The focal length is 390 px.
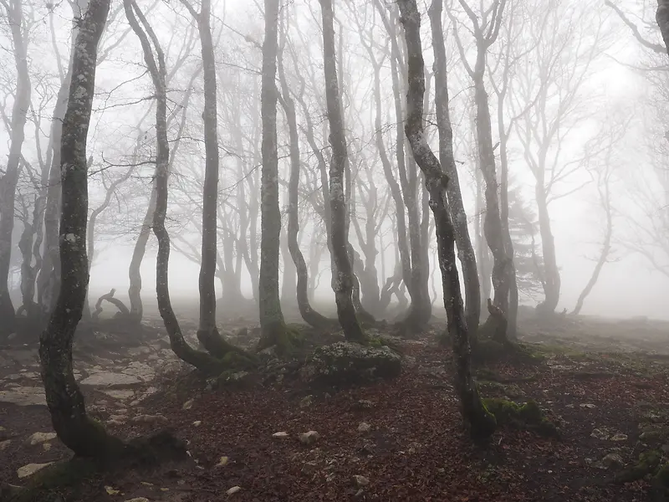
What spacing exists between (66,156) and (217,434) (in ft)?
14.9

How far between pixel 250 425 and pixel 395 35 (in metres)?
13.3

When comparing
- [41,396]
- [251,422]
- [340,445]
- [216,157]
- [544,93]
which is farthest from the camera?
[544,93]

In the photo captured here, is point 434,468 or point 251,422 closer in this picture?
point 434,468

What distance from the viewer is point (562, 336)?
15.2 meters

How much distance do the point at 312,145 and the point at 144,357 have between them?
31.5 feet

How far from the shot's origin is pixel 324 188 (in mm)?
15414

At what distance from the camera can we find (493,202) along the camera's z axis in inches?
435

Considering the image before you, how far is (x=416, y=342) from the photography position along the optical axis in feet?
35.0

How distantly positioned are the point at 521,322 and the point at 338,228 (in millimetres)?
14111

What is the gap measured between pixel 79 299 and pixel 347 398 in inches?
177

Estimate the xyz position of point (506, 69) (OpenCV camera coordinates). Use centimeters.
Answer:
(653, -687, 1470)

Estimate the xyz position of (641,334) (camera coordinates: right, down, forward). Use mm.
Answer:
(13301, 3601, 16750)

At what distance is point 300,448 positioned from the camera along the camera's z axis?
5.50m

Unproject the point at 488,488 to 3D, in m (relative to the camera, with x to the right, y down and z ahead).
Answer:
(1.65, 2.54, 4.15)

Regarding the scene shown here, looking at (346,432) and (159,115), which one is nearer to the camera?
(346,432)

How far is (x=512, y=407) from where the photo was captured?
5.60 metres

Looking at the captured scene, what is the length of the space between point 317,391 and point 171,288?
72536mm

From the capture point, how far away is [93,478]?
4.43 meters

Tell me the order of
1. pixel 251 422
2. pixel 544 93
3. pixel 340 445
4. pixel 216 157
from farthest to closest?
pixel 544 93 > pixel 216 157 > pixel 251 422 > pixel 340 445

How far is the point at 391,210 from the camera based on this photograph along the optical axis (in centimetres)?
2928

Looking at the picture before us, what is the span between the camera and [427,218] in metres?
14.1

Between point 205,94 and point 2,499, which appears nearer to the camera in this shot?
point 2,499
